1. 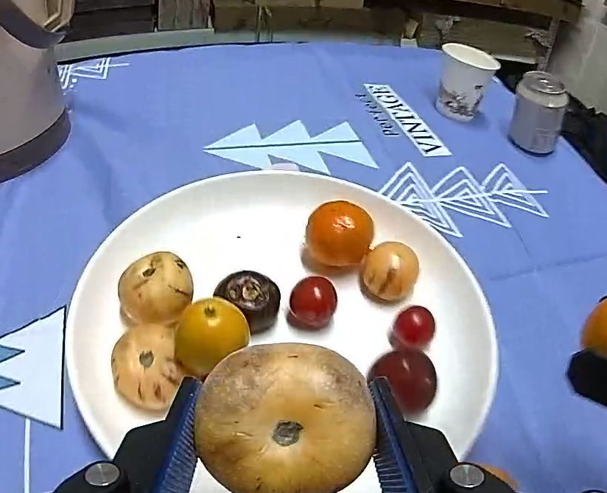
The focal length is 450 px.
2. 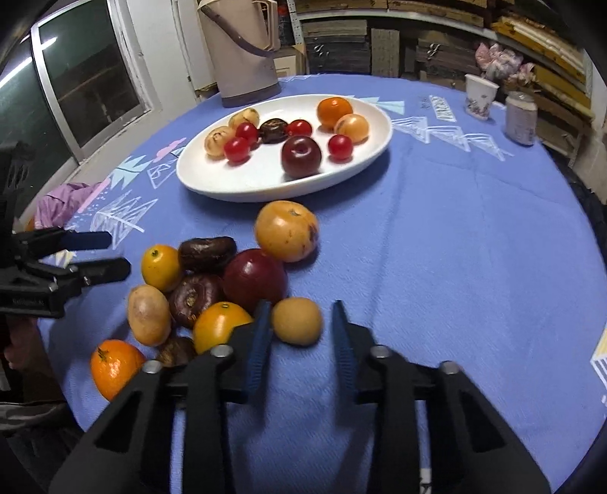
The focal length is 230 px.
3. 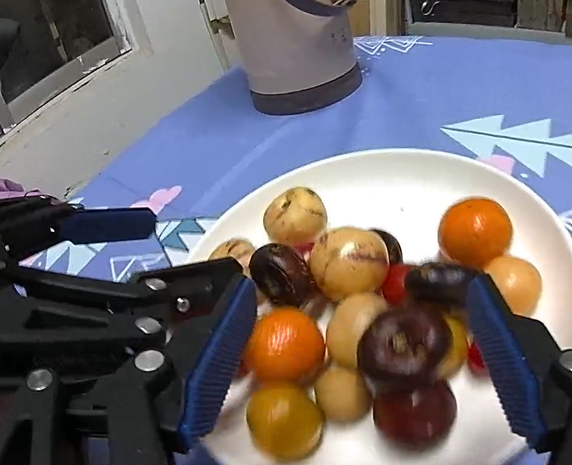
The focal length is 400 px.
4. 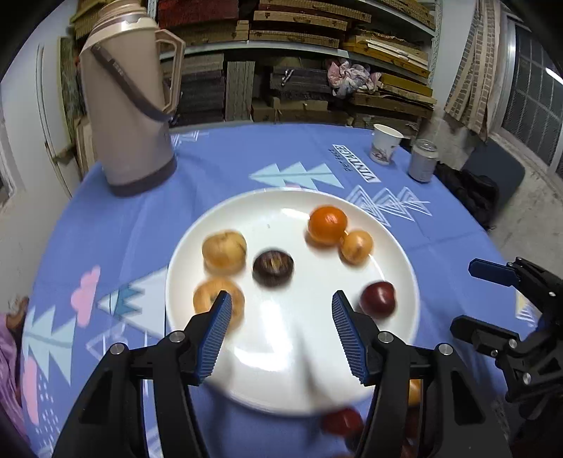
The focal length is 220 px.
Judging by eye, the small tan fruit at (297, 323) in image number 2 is 11.7 cm from the camera.
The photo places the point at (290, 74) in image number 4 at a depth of 100.8 cm.
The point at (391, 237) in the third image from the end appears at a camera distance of 16.7 cm.
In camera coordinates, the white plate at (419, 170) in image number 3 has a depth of 29.6 cm.
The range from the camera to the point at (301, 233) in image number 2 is 14.4 cm.
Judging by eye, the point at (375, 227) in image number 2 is 17.5 cm from the camera.
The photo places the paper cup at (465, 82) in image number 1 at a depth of 50.0 cm.
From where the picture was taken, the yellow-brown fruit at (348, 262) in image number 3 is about 21.4 cm away.
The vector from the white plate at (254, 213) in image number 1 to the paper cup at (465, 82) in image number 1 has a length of 33.0 cm.
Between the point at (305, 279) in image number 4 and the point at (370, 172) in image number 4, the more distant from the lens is the point at (370, 172) in image number 4.
